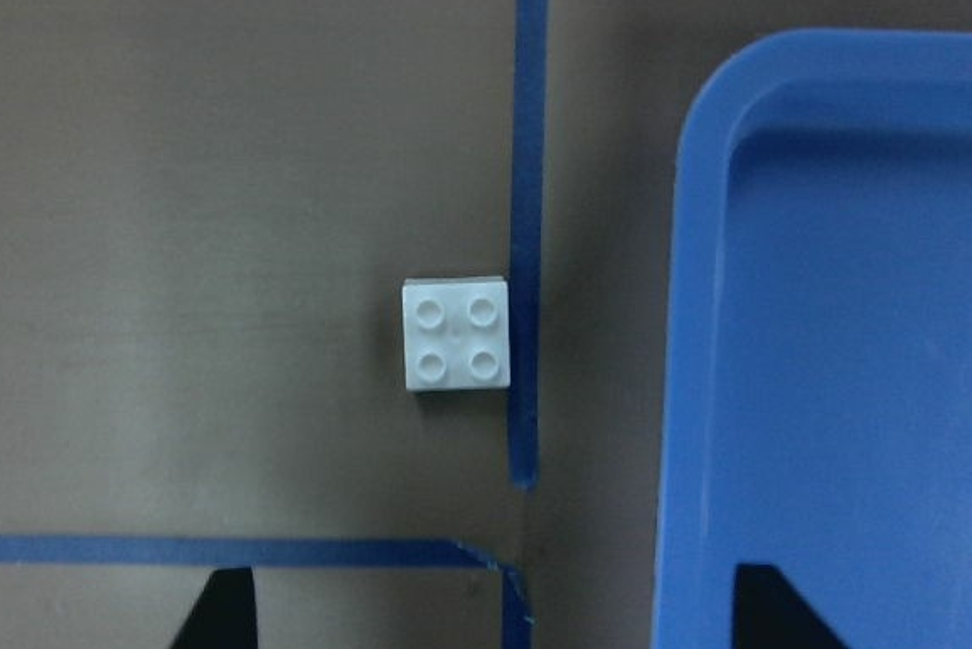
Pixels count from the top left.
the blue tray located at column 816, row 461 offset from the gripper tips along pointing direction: 3.3 in
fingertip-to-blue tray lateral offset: Right 4.2 in
